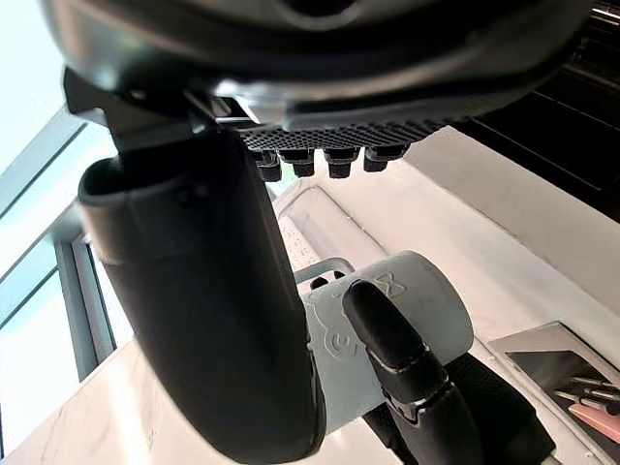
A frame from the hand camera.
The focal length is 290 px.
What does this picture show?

A black robotic hand, seen close up from its wrist, is holding a pale cup above a light-coloured surface.

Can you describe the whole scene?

A black robotic hand fills much of the tilted view, with its fingers around a pale cup that has a raised design on its side. Behind it are light-coloured surfaces, with bright windows on the left. At the lower right is a recessed tray or compartment holding some dark and pinkish items.

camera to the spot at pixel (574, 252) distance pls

Around 18.2 cm.

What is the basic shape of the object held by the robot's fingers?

Roughly cylindrical

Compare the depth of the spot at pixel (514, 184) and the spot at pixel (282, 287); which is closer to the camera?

The spot at pixel (282, 287).

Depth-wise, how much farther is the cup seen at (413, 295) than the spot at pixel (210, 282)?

Around 10.0 cm.

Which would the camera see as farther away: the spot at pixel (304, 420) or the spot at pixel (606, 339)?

The spot at pixel (606, 339).

